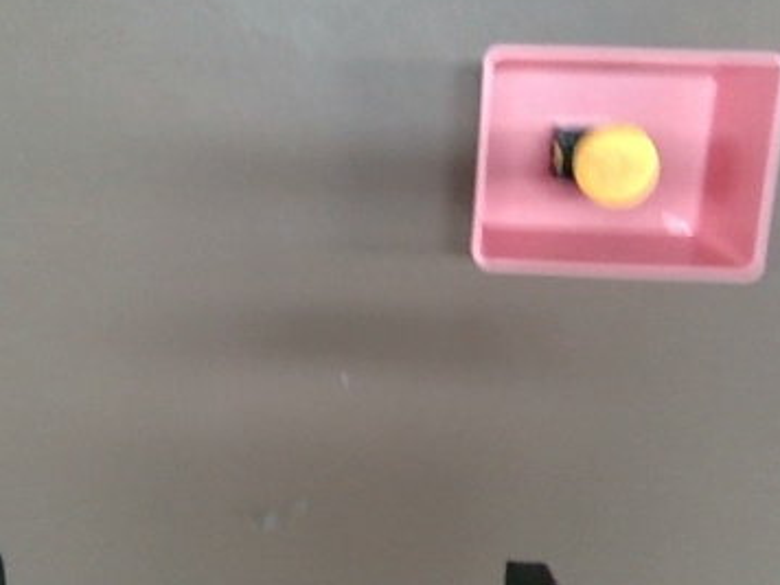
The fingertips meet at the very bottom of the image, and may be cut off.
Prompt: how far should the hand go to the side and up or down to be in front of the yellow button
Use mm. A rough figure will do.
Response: right: 155 and up: 88

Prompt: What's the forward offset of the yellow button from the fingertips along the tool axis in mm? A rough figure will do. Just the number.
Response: 248

